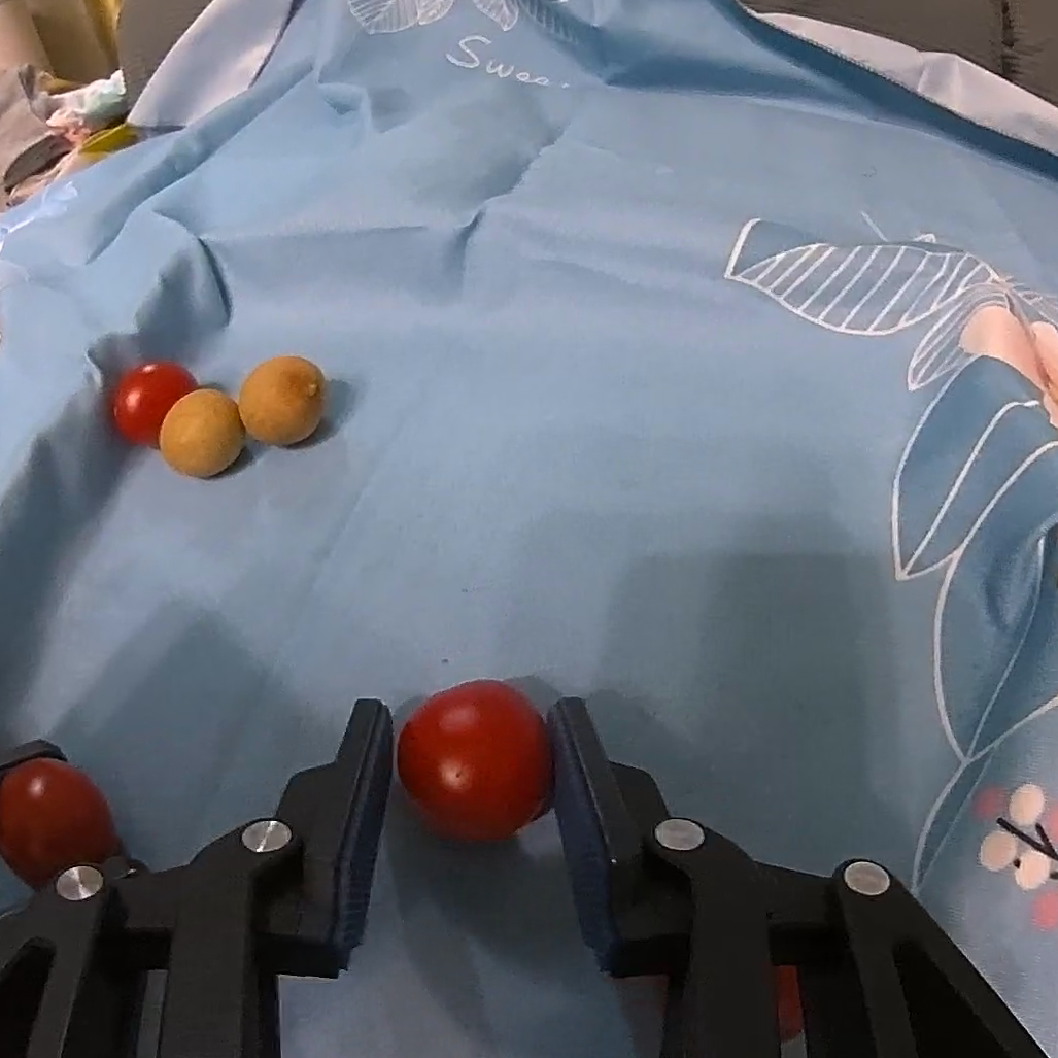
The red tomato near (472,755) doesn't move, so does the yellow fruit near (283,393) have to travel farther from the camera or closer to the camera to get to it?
closer
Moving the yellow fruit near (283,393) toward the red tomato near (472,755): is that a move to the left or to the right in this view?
right
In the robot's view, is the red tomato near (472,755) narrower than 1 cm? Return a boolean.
False
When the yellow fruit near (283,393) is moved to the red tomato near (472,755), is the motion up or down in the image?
down
